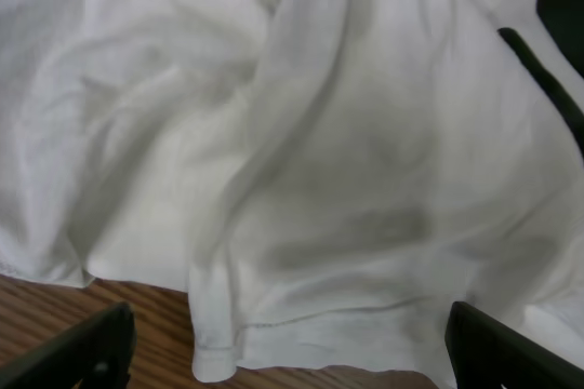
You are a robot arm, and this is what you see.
> how much to nudge the hand left or right for the rolled sleeve hem at (217, 346)
Report lengths in centimetres. Format: JSON Count right as positive.
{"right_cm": -3.3}
> Along the gripper's pointing direction, how far is the fingertip plane from the rolled sleeve hem at (217, 346)? Report lengths in centimetres. Format: JSON
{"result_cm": 4.0}
> Should the gripper go up or down in the onboard camera view so it's aimed squarely at the rolled sleeve hem at (217, 346)? Format: JSON
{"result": "down"}
